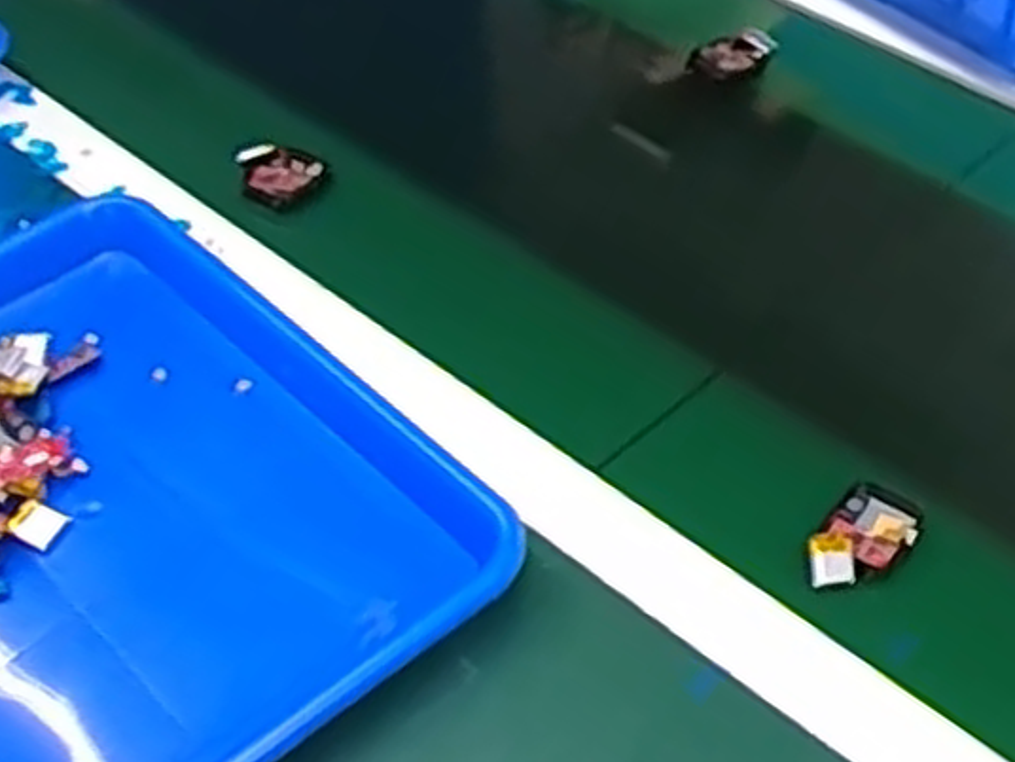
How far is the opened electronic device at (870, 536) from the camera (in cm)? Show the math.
Edge pixels: (893, 494), (812, 589)
Real size ~ 5.5 cm
Apparent size = sqrt((893 - 812)**2 + (589 - 494)**2) = 125 px
Focal length ~ 1280 px
Distance from the camera = focal length * real size / apparent size = 1280 * 5.5 / 125 = 56.3 cm
